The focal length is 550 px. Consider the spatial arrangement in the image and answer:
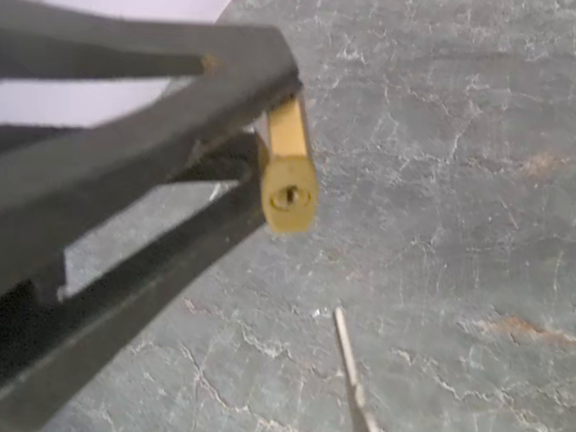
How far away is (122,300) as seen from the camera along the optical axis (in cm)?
11.6

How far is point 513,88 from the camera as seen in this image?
367 millimetres

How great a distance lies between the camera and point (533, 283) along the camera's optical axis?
30.2 centimetres

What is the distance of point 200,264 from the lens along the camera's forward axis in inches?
4.90

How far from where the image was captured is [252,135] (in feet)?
0.391

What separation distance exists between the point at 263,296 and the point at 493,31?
257 millimetres

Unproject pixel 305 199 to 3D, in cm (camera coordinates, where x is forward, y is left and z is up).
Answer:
(11.5, -0.5, 0.4)

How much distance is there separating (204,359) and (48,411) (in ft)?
0.975

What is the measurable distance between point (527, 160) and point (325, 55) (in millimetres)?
224

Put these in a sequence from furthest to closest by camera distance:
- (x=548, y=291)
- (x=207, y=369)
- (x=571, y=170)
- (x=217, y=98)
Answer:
1. (x=207, y=369)
2. (x=571, y=170)
3. (x=548, y=291)
4. (x=217, y=98)

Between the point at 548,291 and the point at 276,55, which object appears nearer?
the point at 276,55

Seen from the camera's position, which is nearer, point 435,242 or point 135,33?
point 135,33

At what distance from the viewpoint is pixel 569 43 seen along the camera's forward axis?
0.357 meters

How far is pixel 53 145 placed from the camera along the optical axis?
9.4cm

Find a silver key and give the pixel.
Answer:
(353, 375)

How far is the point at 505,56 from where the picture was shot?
0.383 m

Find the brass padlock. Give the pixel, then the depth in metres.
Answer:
(288,180), 0.110 metres

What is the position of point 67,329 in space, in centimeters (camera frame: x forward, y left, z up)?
(11.4, 4.0, -1.9)
